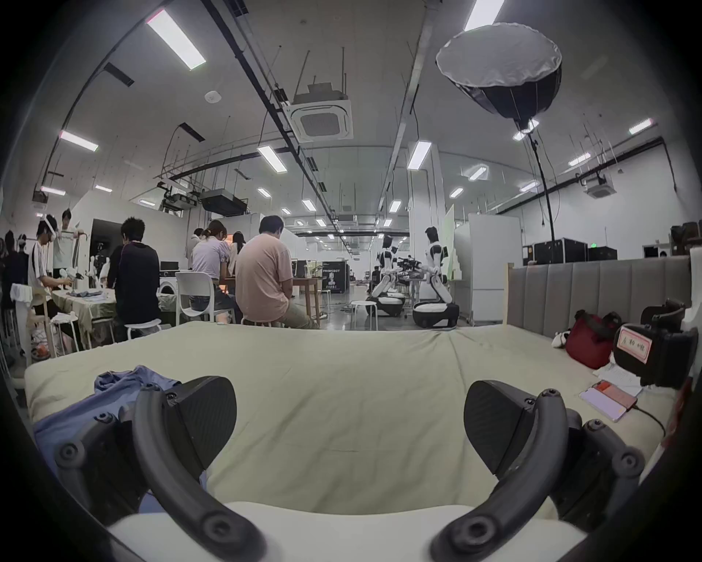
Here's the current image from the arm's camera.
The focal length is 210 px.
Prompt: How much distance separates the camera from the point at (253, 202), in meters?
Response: About 6.92 m.

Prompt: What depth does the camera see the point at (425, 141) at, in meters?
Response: Roughly 3.29 m.

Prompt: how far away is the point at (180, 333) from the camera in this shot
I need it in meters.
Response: Depth: 0.80 m.

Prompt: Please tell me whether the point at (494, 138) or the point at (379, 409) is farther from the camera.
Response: The point at (494, 138) is further.

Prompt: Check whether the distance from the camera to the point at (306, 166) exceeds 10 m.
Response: no

